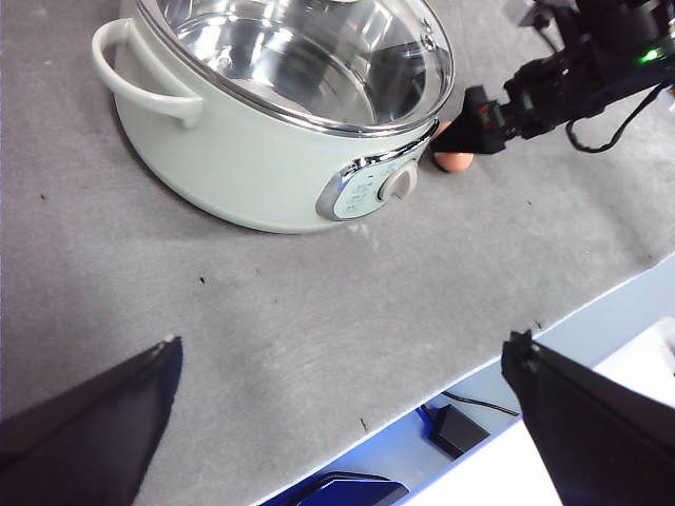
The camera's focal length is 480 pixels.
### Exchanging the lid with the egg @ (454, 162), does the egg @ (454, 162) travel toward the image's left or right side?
left

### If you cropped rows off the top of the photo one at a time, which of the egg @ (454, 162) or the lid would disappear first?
the lid

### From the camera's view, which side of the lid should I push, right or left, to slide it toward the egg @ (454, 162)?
left

